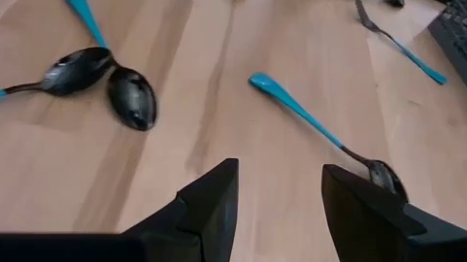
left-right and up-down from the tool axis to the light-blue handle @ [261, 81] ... 0.3 centimetres left / 2.2 centimetres down
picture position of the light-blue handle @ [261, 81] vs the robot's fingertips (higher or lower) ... higher
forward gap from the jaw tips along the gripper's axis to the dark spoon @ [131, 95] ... 13.4 centimetres
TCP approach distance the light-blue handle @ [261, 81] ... 20.3 centimetres
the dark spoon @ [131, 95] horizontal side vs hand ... left
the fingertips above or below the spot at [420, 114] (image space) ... below
